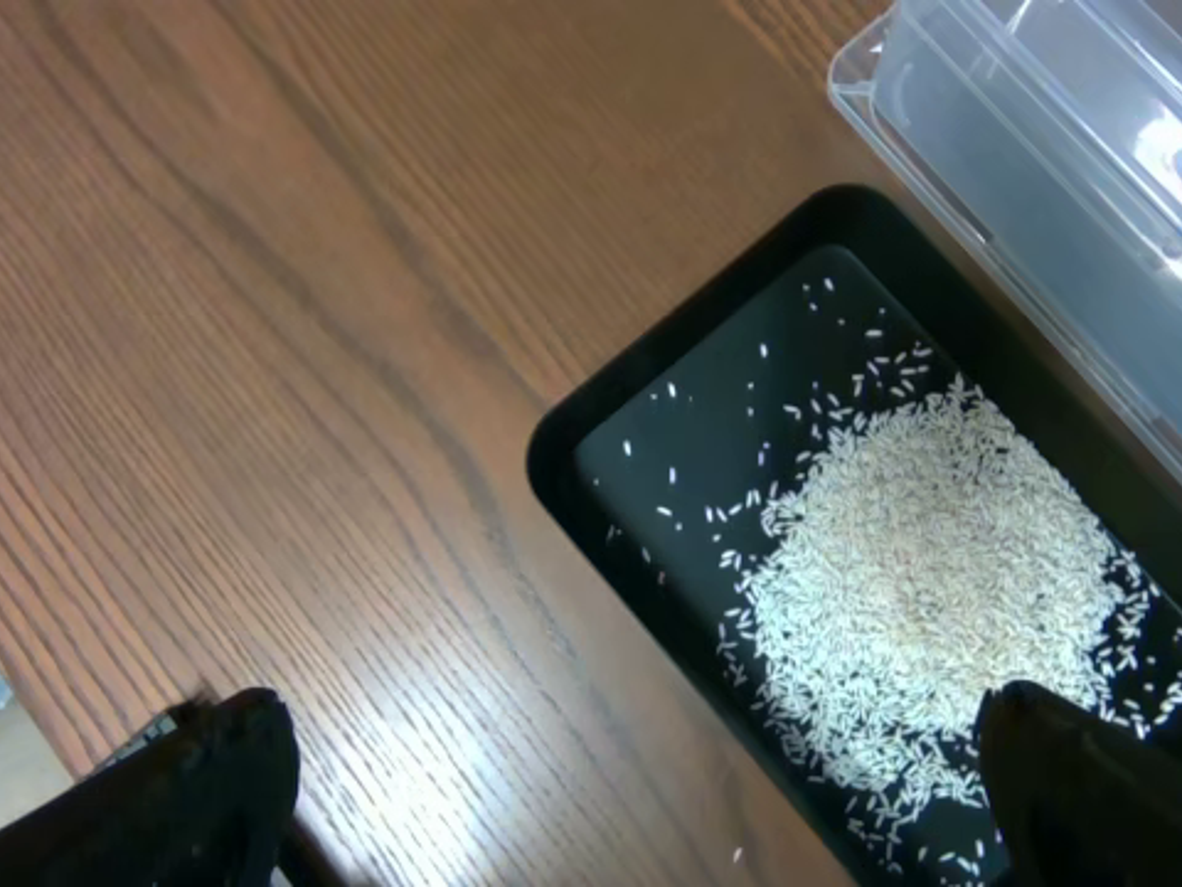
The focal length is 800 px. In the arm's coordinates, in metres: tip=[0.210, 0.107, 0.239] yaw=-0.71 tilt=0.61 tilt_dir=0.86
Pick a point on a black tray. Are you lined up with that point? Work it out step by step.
Black tray: at (764, 346)
Spot straight below the gripper: (627, 613)
Offset right in the picture: about 0.060 m
Offset up in the picture: about 0.116 m
Picture right, in the arm's axes = (cos(yaw), sin(yaw)) = (cos(-0.71), sin(-0.71)) = (0.758, -0.652)
Picture up, in the arm's axes = (-sin(yaw), cos(yaw)) = (0.652, 0.758)
Move = offset right * picture right + offset up * picture up = 0.060 * (0.758, -0.652) + 0.116 * (0.652, 0.758) = (0.121, 0.049) m
New position = tip + move = (0.210, 0.107) + (0.121, 0.049) = (0.331, 0.156) m
Distance to move = sqrt(0.121^2 + 0.049^2) = 0.131 m
Lined up (within 0.02 m)? 0.131 >= 0.02, so no
